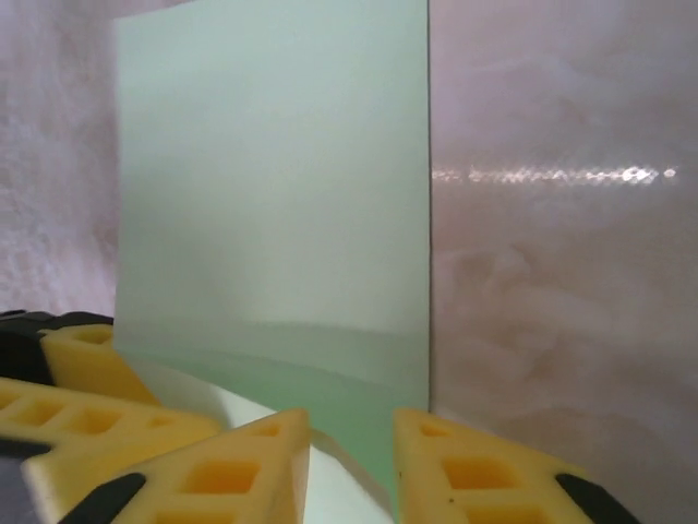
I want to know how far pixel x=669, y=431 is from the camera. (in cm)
7.1 centimetres.
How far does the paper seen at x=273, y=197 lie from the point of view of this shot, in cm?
I'd estimate 12.2 centimetres.
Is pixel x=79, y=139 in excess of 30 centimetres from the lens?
No
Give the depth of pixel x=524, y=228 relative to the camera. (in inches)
Somewhere near 3.1 inches.
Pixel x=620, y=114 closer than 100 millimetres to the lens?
Yes
